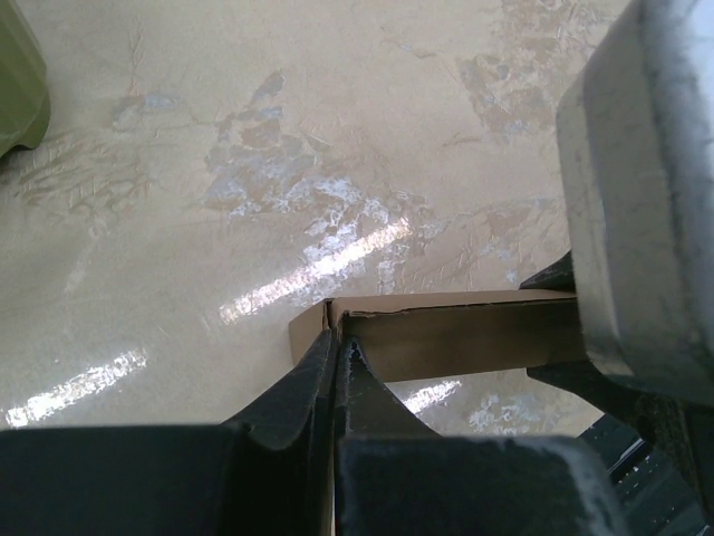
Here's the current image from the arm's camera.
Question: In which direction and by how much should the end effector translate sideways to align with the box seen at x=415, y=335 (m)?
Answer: right 0.027 m

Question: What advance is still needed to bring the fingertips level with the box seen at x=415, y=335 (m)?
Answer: 0.006 m

